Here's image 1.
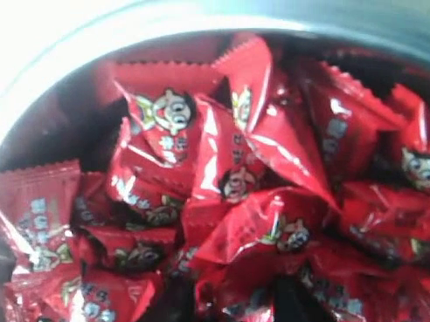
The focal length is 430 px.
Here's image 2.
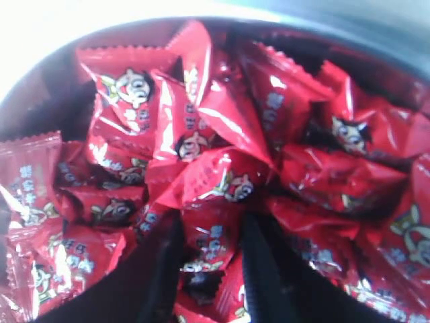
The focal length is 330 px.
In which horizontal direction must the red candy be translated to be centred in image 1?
right
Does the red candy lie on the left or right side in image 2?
right
